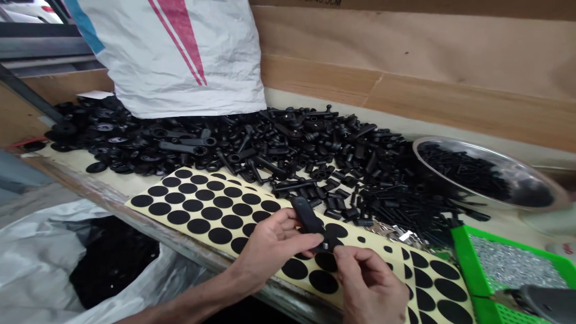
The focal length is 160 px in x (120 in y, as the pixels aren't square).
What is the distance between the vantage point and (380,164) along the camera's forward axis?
1.426 feet

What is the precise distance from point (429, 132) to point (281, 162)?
458 mm

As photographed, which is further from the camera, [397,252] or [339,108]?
[339,108]

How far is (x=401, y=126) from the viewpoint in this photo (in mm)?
528

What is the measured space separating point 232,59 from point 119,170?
414 mm

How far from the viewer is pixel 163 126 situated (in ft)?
1.27

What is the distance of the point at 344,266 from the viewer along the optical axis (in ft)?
0.58

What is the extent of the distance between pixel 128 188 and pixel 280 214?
33.6 cm

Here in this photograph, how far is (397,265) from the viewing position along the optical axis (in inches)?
10.10

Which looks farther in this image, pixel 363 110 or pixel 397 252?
pixel 363 110

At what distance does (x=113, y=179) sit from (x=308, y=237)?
42.9 centimetres

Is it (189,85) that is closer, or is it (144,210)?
(144,210)

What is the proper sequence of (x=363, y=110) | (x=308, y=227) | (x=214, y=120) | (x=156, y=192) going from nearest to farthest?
(x=308, y=227), (x=156, y=192), (x=214, y=120), (x=363, y=110)

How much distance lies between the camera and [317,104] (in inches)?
22.28

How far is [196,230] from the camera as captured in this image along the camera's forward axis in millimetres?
249

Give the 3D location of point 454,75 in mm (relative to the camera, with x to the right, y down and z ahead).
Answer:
(376, -258, 407)

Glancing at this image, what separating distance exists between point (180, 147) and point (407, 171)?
1.822ft

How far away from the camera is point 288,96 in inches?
22.90

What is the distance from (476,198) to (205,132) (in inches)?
25.28

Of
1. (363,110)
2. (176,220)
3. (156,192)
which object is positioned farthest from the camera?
(363,110)

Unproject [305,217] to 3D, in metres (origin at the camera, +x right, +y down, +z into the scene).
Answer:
(0.023, 0.098, 0.217)

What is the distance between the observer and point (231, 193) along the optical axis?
315mm

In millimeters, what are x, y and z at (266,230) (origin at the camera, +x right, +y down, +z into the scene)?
(-27, 111, 195)
